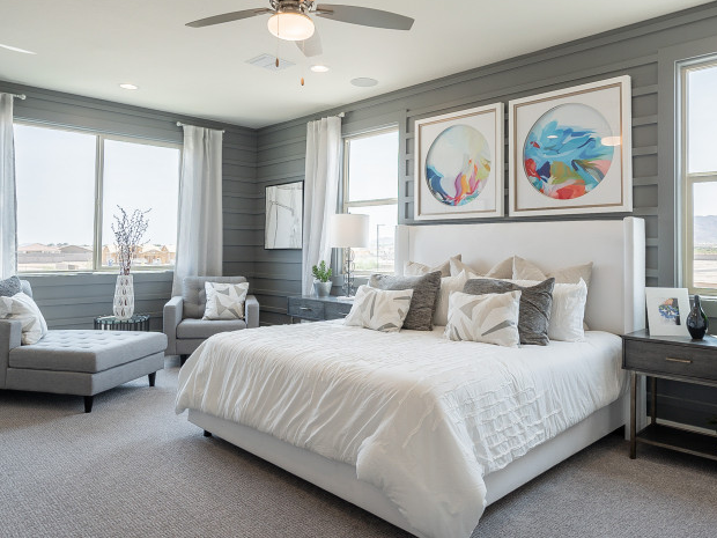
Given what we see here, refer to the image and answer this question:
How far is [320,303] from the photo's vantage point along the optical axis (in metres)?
5.13

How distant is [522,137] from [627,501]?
8.90 feet

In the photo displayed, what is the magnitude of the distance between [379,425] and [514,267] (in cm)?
204

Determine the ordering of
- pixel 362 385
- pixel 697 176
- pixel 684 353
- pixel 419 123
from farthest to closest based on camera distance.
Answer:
pixel 419 123
pixel 697 176
pixel 684 353
pixel 362 385

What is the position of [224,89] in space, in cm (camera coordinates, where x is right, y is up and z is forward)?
(-129, 175, 536)

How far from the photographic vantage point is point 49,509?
99.8 inches

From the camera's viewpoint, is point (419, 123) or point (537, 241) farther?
point (419, 123)

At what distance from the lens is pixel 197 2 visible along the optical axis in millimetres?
3523

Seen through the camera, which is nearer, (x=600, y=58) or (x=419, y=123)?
(x=600, y=58)

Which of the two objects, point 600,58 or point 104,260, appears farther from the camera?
point 104,260

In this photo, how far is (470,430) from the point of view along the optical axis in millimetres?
2160

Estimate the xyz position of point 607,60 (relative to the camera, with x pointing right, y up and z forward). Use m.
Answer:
(1.76, 1.46, 3.67)

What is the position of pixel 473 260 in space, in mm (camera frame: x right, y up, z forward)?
(937, 65, 4283)

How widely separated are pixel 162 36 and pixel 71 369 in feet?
8.30

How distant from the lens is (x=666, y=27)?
3.38 m

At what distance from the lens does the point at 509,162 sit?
4.24m

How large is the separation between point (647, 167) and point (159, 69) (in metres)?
4.05

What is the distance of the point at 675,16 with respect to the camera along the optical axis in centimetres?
334

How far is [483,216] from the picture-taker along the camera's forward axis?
14.6 ft

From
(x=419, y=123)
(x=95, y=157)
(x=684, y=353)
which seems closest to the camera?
(x=684, y=353)

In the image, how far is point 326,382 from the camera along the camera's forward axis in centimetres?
252

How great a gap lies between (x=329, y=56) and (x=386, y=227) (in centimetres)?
176

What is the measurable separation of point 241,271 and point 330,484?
4.73m
